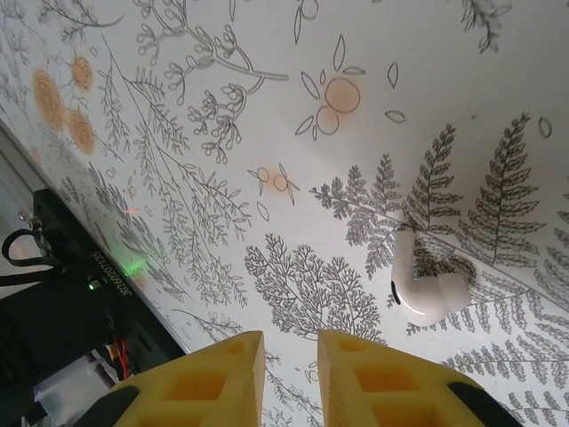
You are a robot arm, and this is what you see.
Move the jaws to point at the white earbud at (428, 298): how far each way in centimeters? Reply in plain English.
4.4 cm right and 0.0 cm up, then it's aligned.
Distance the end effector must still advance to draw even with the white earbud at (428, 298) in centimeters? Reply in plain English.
1.9 cm or so.
